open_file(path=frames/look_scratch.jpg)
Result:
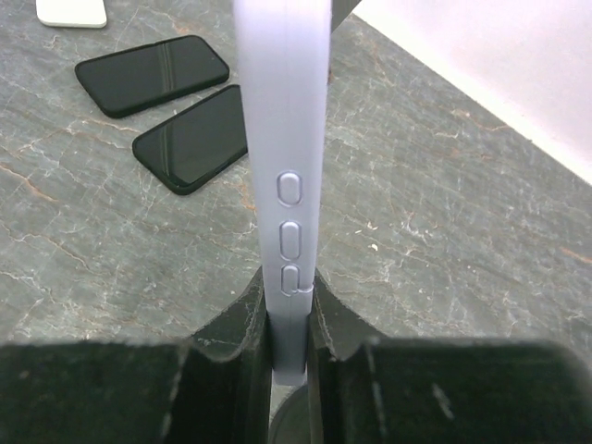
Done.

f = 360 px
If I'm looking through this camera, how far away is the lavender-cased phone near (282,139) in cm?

6.5 cm

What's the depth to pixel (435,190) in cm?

44.3 cm

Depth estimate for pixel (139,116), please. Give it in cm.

36.6 cm

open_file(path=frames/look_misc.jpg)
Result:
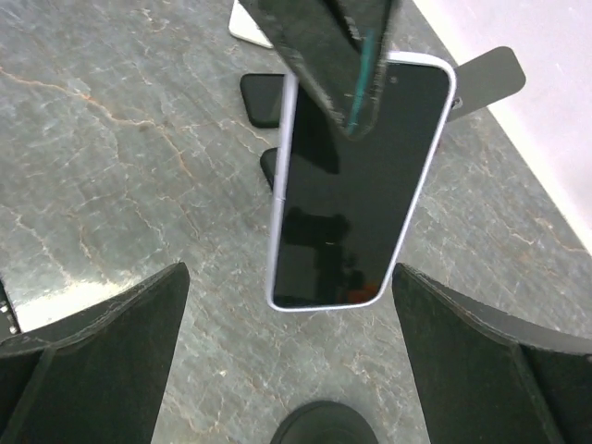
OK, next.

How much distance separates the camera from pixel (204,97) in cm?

42.3 cm

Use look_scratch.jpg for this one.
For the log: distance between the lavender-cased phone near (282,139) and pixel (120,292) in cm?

26.7 cm

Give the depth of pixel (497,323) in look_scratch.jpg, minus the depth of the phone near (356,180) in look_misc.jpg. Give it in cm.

20.2 cm

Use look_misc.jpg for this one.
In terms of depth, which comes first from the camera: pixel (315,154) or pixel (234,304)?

pixel (315,154)

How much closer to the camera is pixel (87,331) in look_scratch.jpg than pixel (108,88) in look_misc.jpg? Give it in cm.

12.0 cm

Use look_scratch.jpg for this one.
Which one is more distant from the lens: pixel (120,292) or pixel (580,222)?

pixel (580,222)

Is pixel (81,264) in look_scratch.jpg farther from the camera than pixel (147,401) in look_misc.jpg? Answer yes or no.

yes

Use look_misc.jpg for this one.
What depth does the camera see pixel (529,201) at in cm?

56.4 cm

